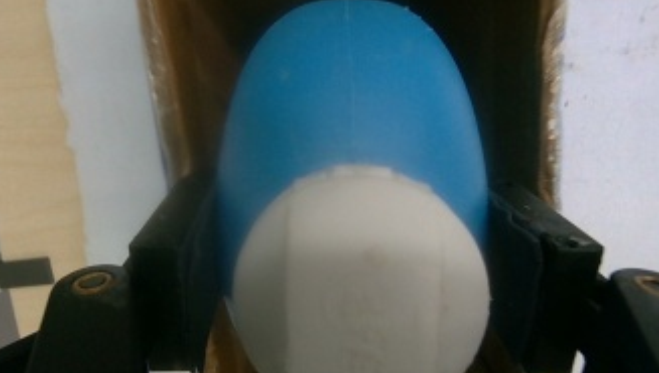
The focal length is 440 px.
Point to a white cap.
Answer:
(361,281)

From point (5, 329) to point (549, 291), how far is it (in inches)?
52.38

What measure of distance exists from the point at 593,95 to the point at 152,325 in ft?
0.917

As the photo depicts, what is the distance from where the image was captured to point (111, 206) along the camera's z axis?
293 millimetres

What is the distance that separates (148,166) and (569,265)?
0.267 m

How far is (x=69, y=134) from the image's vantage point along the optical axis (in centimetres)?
28.5

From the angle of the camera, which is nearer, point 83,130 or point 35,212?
point 83,130

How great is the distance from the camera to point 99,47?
27.2 centimetres

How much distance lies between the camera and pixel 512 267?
81mm

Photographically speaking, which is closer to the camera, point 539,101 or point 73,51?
point 539,101

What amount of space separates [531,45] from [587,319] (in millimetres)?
69

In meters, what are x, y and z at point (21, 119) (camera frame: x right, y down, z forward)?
(-0.216, -0.047, 0.290)

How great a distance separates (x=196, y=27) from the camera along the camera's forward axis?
13.1 cm

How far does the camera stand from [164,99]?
109 mm

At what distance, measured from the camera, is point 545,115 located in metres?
0.111

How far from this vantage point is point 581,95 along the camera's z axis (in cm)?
26.6

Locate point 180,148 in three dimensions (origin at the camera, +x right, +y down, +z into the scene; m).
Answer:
(-0.033, -0.009, 0.095)

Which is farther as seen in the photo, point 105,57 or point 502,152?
point 105,57
